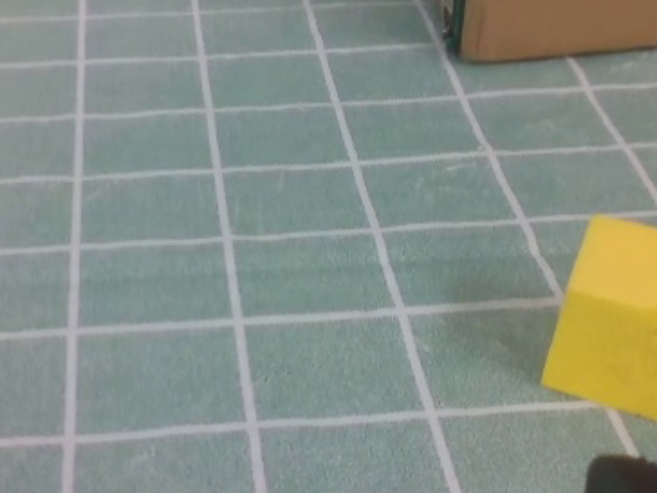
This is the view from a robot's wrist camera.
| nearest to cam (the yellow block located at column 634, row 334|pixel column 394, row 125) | yellow block located at column 634, row 334 |
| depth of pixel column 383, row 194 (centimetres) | 37.5 |
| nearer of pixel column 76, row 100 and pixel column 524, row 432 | pixel column 524, row 432 |
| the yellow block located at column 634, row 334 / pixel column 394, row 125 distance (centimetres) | 15.1 |
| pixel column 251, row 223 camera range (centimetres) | 36.0 |
